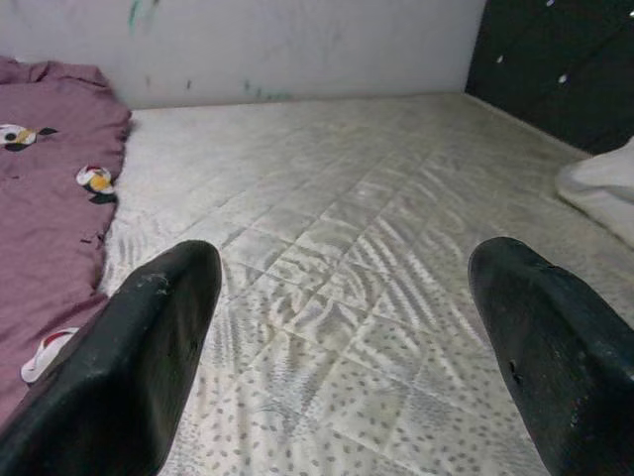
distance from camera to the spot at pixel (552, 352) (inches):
2.7
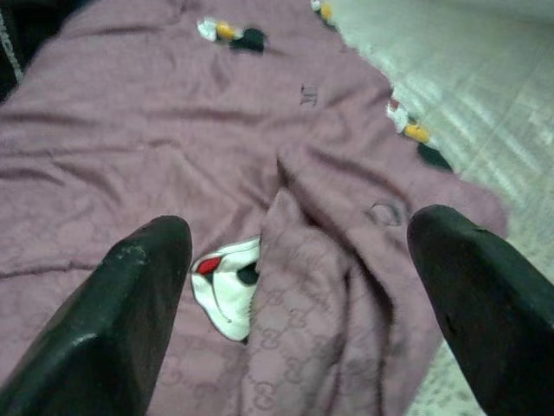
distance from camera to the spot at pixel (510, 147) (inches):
20.8
